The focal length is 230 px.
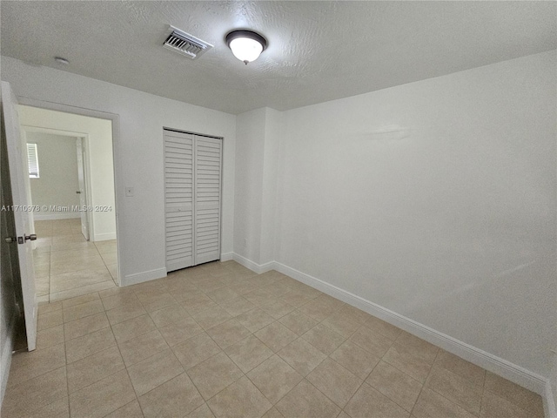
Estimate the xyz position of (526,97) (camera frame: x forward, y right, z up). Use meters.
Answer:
(1.61, 1.74, 0.78)

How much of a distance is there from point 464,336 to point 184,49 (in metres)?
3.19

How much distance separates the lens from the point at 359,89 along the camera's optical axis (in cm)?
234

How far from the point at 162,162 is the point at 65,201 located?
18.7 feet

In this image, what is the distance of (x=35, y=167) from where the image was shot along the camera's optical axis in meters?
6.00

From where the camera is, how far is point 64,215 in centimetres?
652

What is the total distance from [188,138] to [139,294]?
6.83 ft

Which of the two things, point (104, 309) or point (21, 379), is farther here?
point (104, 309)

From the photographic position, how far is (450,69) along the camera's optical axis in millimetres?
1833

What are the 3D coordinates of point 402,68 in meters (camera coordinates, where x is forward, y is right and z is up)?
(1.87, 1.00, 1.14)

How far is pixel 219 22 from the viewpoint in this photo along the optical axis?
1.42 meters

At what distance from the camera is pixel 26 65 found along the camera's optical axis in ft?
6.74

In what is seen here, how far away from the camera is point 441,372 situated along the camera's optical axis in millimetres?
1782

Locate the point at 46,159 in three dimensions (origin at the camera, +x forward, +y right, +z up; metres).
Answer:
(6.14, -6.16, 1.31)

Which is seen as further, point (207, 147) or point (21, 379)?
point (207, 147)

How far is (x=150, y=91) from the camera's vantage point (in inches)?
105

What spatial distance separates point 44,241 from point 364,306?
5.71 m

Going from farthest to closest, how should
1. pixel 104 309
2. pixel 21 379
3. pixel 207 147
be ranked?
pixel 207 147 > pixel 104 309 > pixel 21 379

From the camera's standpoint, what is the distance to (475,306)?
187cm

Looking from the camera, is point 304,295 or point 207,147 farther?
point 207,147

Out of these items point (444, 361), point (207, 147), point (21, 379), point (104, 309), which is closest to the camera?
point (21, 379)

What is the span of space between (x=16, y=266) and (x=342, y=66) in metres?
3.50

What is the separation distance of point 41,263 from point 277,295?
139 inches
